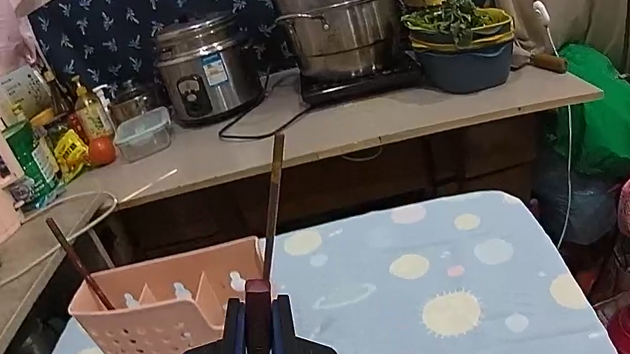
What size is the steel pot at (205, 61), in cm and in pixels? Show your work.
Actual span ~ 24.1 cm
Edges: (163, 81), (253, 57)
Span in pixels = sqrt((253 - 163)**2 + (81 - 57)**2) = 93 px
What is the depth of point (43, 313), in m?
0.78
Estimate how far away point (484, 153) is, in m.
0.86
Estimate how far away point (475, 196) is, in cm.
55.9
